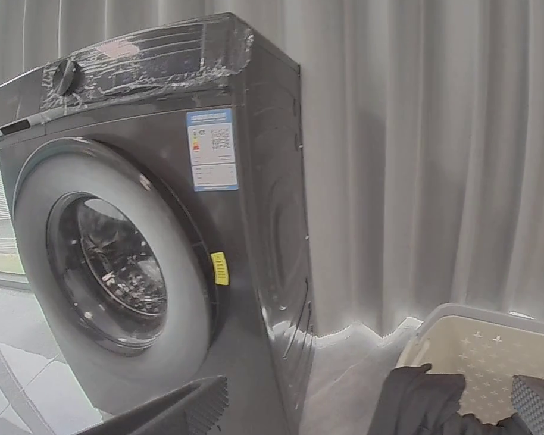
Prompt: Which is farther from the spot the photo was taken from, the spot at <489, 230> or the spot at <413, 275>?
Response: The spot at <413, 275>

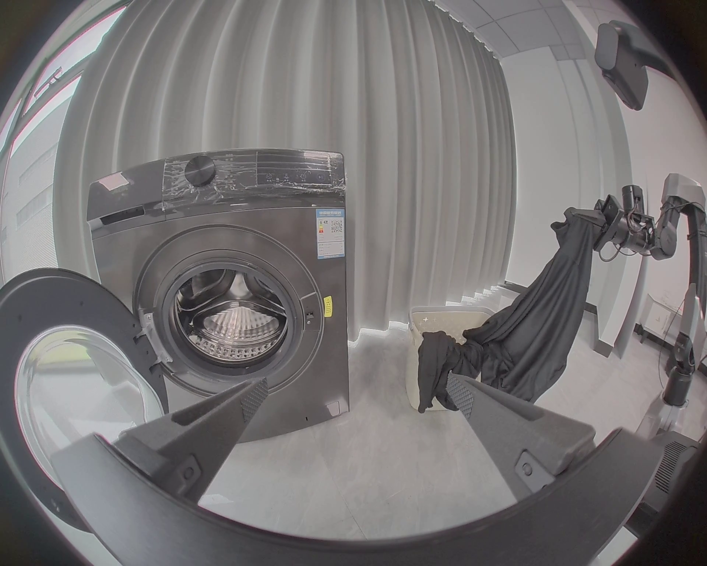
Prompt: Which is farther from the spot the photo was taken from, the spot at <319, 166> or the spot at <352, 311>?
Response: The spot at <352, 311>

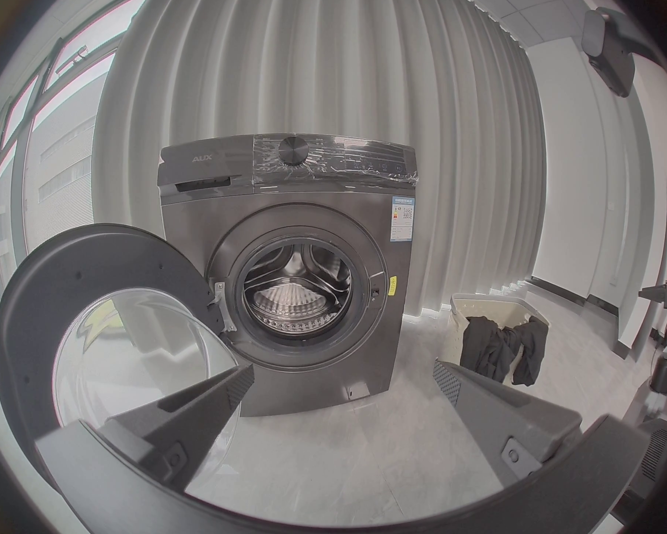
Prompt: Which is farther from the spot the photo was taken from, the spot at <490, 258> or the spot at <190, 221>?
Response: The spot at <490, 258>

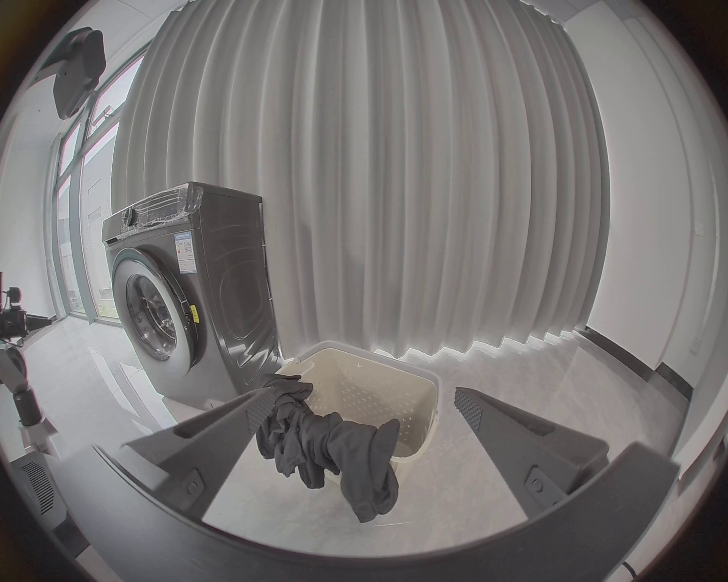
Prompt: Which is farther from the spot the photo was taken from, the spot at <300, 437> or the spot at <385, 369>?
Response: The spot at <385, 369>

